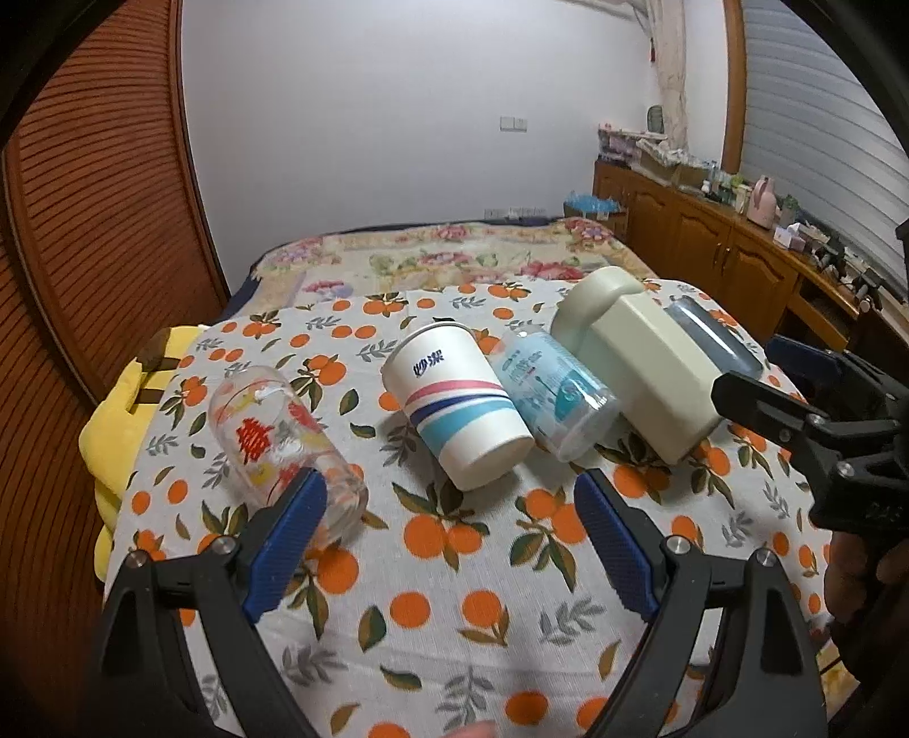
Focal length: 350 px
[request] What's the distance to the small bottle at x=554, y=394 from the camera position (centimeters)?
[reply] 19.5 cm
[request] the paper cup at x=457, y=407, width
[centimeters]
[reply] 5.6 cm
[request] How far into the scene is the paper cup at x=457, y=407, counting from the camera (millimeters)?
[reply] 183 mm
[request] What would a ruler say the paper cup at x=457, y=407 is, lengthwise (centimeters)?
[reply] 10.0 cm
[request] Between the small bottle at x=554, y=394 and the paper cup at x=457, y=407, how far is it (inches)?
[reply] 2.3 in
